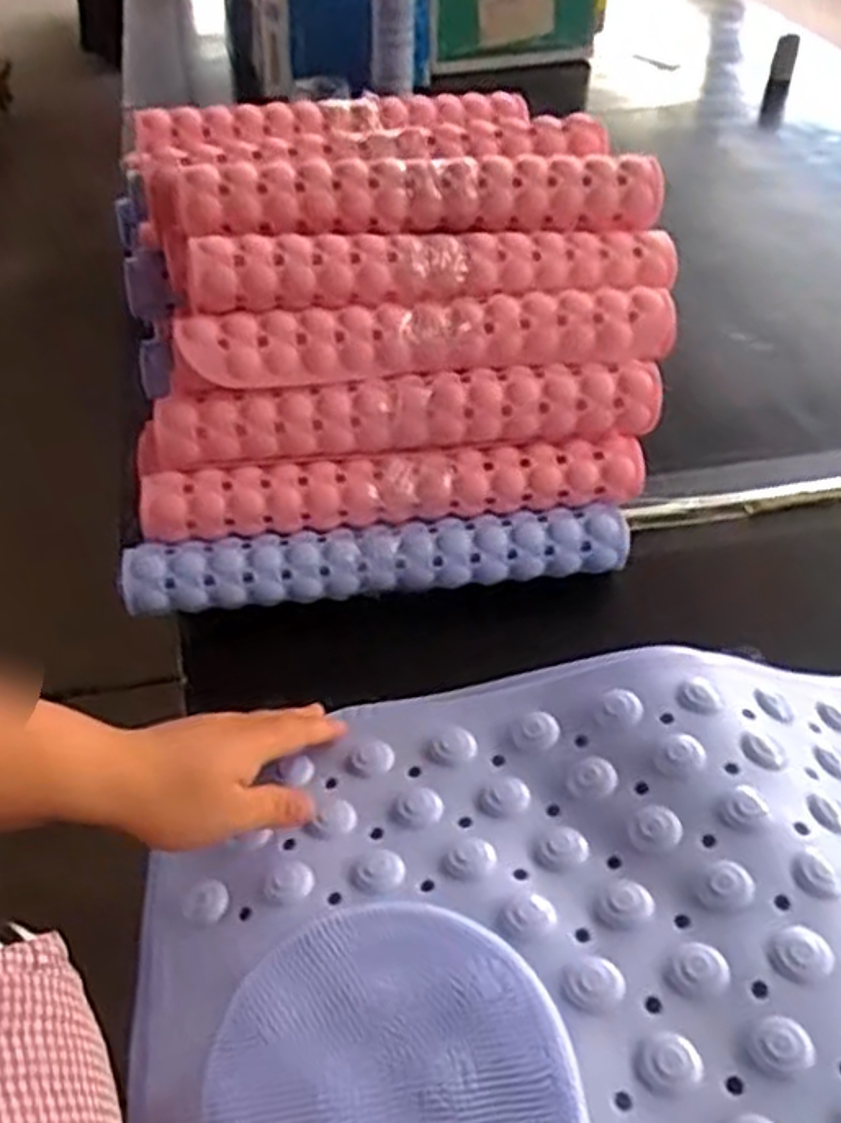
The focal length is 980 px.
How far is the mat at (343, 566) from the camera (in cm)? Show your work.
Edges: (117, 582), (629, 541)
Real span ≈ 38.3 cm
Span in the image = sqrt((629 - 117)^2 + (582 - 541)^2) = 514 px
Distance from the camera = focal length * real span / span in the image = 980 * 38.3 / 514 = 73.0 cm
